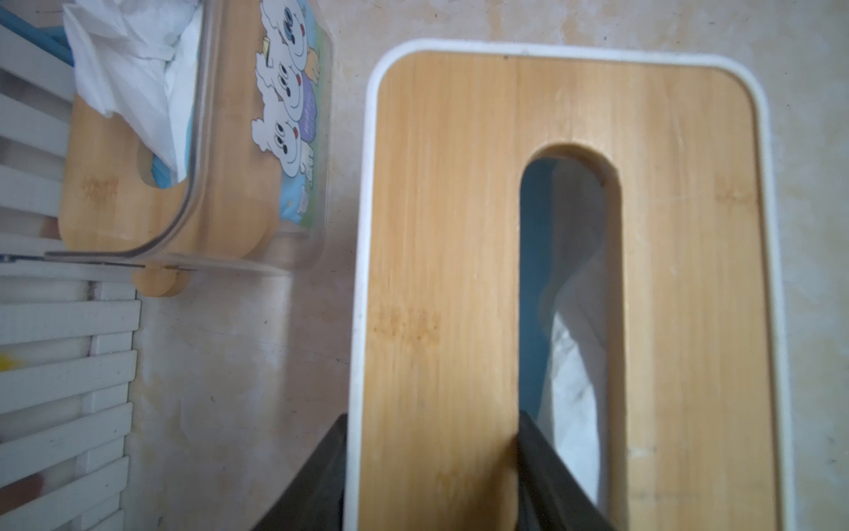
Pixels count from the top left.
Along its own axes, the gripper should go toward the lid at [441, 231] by 0.003 m to the right and 0.058 m up.
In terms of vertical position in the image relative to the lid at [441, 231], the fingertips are further down.
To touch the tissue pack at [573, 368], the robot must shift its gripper 0.042 m to the right, 0.023 m up and 0.003 m forward.
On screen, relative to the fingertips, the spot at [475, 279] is higher.
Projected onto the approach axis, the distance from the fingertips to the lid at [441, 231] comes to 0.016 m.
